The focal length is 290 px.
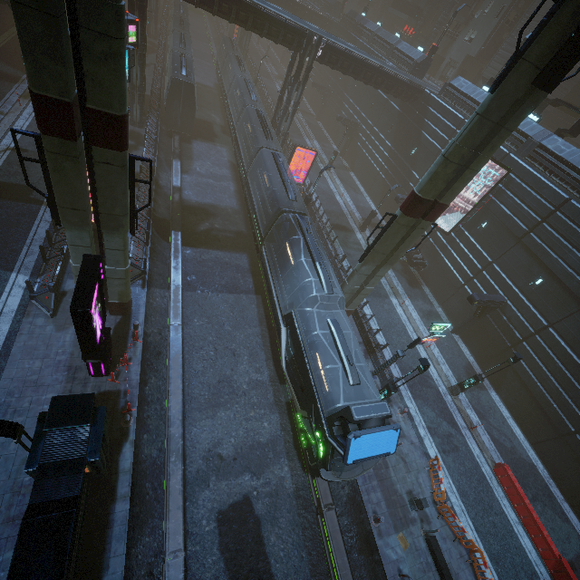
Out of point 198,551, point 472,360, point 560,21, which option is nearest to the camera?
point 560,21

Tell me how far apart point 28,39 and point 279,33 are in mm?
23654

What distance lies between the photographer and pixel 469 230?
2511 cm

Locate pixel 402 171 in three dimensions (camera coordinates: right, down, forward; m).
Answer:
(12.62, -13.23, 32.44)

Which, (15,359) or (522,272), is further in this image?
(522,272)

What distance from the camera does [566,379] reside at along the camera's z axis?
18578mm

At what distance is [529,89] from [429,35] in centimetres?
4555

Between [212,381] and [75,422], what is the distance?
7.71 metres

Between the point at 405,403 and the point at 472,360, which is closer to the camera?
the point at 405,403

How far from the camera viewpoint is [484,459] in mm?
18094

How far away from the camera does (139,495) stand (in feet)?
37.6

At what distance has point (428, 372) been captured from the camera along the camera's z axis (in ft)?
69.2

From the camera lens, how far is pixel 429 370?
21.2 m

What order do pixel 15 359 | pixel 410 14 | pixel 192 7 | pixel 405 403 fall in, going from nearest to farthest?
pixel 15 359 → pixel 405 403 → pixel 410 14 → pixel 192 7

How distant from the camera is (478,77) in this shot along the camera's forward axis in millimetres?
39594

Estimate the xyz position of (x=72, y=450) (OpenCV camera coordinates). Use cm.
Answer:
(-636, 470, 847)

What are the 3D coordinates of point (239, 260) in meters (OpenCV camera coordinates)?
(-3.94, -2.31, 22.70)

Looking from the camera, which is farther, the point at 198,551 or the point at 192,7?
the point at 192,7

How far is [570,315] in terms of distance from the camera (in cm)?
1892

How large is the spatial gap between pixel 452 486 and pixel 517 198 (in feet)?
66.9

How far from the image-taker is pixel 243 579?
37.6ft

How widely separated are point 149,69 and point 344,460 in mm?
47766

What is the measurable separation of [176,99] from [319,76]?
3444 centimetres
